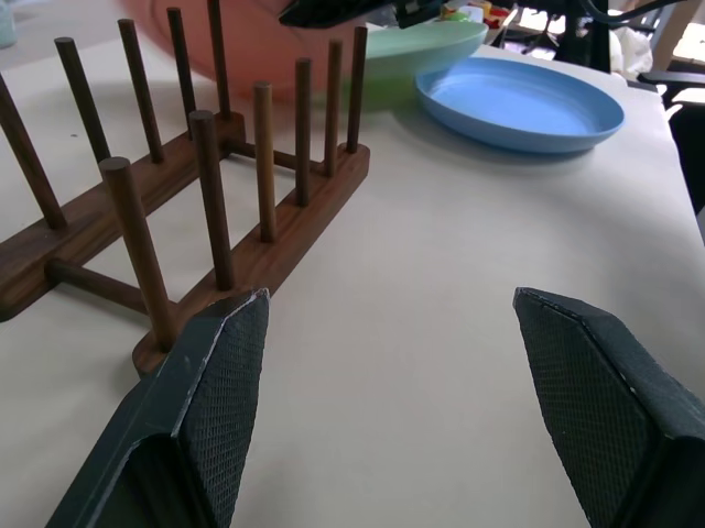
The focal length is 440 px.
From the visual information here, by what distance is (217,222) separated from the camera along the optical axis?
179 millimetres

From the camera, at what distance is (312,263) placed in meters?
0.247

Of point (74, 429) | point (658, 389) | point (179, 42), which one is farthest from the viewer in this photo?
point (179, 42)

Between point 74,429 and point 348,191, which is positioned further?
point 348,191

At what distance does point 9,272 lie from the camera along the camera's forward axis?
0.645ft

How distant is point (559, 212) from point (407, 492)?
0.237 m

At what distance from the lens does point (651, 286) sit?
10.20 inches

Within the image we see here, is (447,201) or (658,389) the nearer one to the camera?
(658,389)

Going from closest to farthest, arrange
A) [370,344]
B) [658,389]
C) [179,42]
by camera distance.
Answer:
1. [658,389]
2. [370,344]
3. [179,42]

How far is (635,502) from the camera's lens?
0.207ft

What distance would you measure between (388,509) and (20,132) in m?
0.227

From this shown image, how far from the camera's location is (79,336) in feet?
0.639

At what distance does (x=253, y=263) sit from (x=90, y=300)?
0.082 m

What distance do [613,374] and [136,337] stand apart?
19.1 centimetres

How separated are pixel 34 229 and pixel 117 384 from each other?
4.05 inches

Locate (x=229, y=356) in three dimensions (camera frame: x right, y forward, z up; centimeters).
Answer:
(-2.2, 7.8, -1.6)

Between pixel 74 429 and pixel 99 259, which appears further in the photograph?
pixel 99 259

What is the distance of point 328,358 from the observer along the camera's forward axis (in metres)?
0.198

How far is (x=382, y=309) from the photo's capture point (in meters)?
0.224

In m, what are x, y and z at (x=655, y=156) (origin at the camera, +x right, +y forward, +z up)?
(0.284, 0.404, 0.105)

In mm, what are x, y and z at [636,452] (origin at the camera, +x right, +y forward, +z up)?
(41, 62, -27)

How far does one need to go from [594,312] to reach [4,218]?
30.7 centimetres

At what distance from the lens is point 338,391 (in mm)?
185
